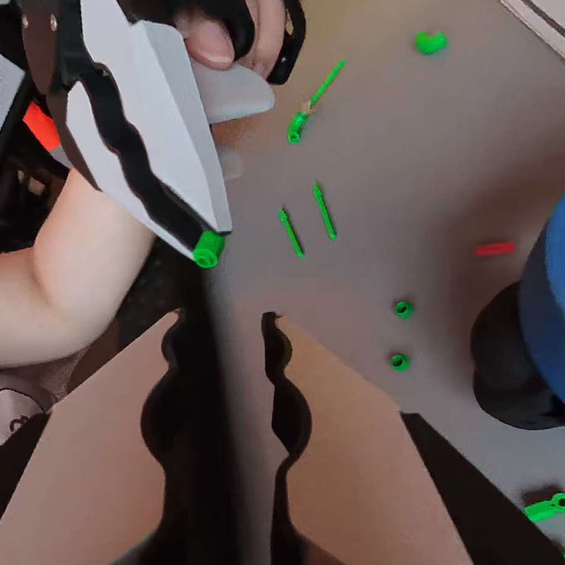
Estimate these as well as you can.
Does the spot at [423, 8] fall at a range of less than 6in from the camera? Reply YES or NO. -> NO.
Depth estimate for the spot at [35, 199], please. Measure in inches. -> About 124.6in.
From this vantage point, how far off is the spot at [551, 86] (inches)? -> Around 10.3in.
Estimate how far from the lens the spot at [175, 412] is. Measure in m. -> 0.103m, roughly.
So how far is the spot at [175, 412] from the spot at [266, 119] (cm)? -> Roughly 35.2cm in a straight line.
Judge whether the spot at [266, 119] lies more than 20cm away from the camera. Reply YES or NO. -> YES.
